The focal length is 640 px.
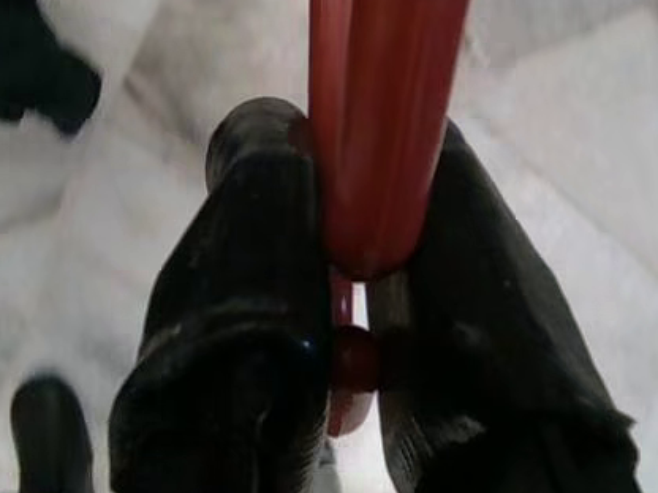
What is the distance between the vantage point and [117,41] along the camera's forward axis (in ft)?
1.995

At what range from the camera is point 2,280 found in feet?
1.979

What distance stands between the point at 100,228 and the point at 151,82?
14.9 centimetres

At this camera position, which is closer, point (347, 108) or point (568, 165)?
point (347, 108)

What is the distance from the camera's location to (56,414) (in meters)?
0.564

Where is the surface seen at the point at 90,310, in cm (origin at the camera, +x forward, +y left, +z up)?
(60.8, 22.5, -5.9)

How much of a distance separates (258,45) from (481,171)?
0.581 meters

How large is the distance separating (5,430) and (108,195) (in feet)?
0.789

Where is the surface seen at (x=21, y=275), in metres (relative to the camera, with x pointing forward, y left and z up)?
(0.604, 0.292, -0.027)

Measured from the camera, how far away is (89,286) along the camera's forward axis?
60.7 cm

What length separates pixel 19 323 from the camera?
0.606 meters

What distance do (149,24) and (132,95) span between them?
7.3cm

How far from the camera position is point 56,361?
0.609 m

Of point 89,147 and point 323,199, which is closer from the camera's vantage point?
point 323,199

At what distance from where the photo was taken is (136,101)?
1.997 feet

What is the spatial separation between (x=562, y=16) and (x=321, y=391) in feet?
2.167

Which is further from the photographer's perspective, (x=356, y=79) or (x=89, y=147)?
(x=89, y=147)

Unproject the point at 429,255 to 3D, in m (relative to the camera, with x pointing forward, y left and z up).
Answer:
(0.062, -0.010, -0.001)

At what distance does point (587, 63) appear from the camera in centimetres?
63.1

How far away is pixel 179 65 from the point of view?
0.611 m

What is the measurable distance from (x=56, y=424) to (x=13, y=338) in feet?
0.339
